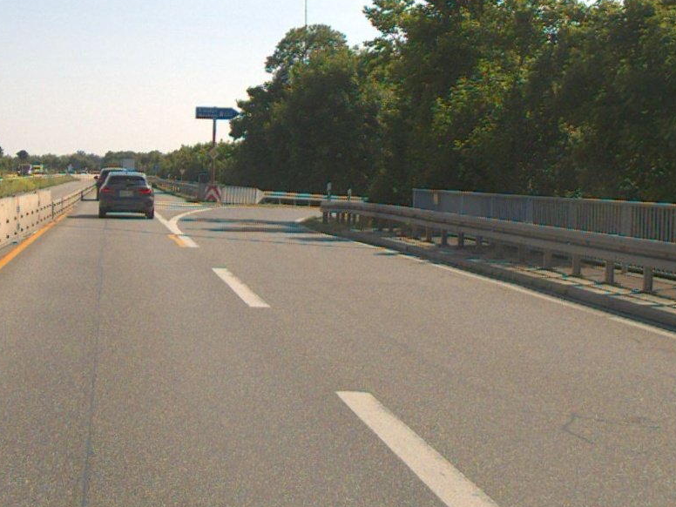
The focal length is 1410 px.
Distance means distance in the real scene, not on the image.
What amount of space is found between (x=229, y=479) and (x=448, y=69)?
3652cm

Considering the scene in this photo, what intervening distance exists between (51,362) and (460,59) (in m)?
32.8

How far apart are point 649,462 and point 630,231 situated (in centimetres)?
1369

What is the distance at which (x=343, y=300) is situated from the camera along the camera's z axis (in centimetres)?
1676

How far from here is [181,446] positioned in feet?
25.5

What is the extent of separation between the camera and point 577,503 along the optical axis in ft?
22.4

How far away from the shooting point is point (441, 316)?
49.7ft

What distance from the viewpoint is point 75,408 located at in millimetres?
8865

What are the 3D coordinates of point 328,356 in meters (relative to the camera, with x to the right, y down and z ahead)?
(-0.08, 0.80, 11.68)

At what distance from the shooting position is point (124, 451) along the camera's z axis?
7.57 metres

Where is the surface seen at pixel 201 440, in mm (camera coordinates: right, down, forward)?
(-758, 992, 7870)

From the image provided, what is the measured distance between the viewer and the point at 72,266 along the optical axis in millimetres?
21299

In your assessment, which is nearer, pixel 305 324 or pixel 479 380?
pixel 479 380

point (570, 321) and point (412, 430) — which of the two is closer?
point (412, 430)

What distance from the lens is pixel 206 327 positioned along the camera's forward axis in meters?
13.5

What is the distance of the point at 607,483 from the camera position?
729 cm

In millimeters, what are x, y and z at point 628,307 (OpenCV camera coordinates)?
(3207, 557, 16327)

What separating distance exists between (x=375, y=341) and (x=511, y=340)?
1277 mm

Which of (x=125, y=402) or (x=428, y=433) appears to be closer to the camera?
(x=428, y=433)

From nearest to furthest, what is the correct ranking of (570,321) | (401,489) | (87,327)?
(401,489), (87,327), (570,321)

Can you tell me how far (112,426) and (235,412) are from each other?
0.95 meters

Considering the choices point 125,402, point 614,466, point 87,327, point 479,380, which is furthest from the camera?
point 87,327

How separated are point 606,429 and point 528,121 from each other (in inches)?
1221
